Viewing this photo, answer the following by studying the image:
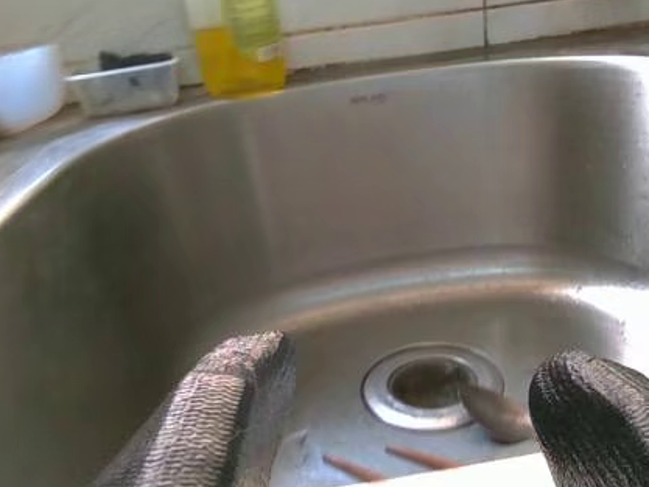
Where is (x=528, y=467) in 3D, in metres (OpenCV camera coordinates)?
(0.035, 0.038, 0.104)

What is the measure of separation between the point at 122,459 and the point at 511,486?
0.212 feet

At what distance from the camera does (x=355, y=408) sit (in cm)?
44.6

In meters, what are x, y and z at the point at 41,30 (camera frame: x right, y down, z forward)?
(-0.222, -0.167, 0.536)

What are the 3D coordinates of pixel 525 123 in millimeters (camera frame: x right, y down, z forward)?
(160, -95, 506)

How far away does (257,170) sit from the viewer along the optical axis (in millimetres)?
510

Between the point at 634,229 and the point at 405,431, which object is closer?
the point at 405,431

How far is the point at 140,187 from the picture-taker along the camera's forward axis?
0.440 meters

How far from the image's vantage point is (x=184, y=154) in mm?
473

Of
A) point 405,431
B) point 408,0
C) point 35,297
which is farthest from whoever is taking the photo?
point 408,0

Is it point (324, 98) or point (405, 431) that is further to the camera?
point (324, 98)

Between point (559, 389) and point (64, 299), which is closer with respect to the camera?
point (559, 389)

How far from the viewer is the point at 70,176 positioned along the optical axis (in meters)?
0.379

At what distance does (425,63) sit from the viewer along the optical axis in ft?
1.738

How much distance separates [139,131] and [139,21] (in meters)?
0.136

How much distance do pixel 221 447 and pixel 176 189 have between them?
1.363 ft

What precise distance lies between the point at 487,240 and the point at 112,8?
14.10 inches

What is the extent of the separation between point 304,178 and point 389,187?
7.2cm

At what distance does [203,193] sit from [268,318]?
4.52 inches

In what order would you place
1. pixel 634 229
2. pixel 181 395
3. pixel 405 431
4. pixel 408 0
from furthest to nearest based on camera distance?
pixel 408 0
pixel 634 229
pixel 405 431
pixel 181 395

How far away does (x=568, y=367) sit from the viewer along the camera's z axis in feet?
0.300

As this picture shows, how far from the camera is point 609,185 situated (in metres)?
0.481

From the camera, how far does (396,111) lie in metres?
0.515
